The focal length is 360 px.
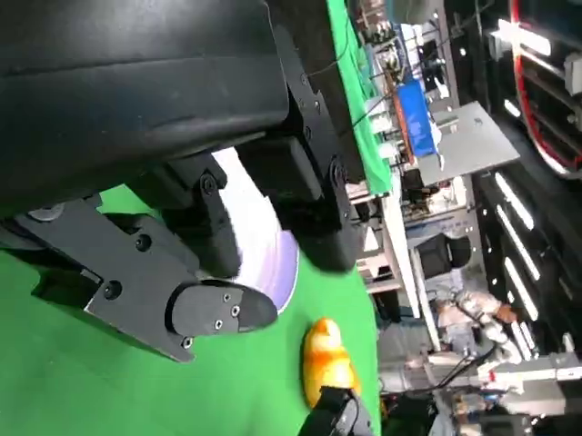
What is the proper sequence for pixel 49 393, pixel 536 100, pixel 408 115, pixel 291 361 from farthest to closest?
pixel 536 100
pixel 408 115
pixel 291 361
pixel 49 393

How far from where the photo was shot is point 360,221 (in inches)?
116.38

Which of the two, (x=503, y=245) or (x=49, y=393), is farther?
(x=503, y=245)

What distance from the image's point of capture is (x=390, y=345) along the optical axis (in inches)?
117.66

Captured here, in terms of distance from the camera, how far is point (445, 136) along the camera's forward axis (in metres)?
1.55

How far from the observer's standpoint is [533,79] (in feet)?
17.24

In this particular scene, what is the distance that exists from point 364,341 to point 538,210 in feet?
19.46

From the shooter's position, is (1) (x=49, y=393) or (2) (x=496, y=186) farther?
(2) (x=496, y=186)

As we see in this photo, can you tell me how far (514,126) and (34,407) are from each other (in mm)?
7022

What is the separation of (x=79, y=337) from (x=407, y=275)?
4.942 ft

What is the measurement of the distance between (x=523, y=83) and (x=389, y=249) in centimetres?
586.5

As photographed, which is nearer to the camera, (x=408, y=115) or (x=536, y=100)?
(x=408, y=115)

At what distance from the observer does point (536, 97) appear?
551.6 centimetres

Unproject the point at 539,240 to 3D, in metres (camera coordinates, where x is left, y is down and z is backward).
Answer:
(-3.643, 0.312, -5.301)

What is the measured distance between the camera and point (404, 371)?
2667 mm

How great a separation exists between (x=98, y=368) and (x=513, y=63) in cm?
709.4

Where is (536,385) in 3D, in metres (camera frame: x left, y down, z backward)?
(-3.023, 2.096, -4.439)

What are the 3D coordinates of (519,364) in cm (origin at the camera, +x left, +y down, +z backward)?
(-147.1, 96.0, -232.8)

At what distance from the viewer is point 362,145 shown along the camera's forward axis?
1079mm

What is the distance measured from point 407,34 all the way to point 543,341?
17.377 ft

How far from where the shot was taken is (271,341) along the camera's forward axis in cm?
34.3

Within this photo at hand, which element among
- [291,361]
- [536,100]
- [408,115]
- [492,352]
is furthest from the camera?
[536,100]

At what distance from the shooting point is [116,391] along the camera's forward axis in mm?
180
